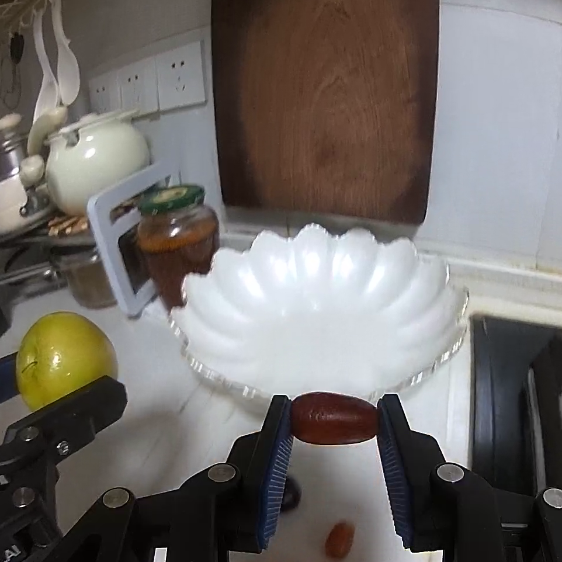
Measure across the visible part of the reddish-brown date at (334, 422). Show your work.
Real size ≈ 1.8 cm
Edge pixels: (334, 393), (334, 446)
Apparent size = 446 − 393 = 53 px
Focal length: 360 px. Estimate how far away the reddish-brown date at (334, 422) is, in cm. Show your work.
Depth = focal length × real size ÷ apparent size = 360 × 1.8 ÷ 53 = 12.2 cm
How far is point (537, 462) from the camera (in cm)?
23.4
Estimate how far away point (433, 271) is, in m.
0.383
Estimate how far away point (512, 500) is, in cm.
7.0
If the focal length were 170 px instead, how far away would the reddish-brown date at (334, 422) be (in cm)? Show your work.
Depth = focal length × real size ÷ apparent size = 170 × 1.8 ÷ 53 = 5.8 cm
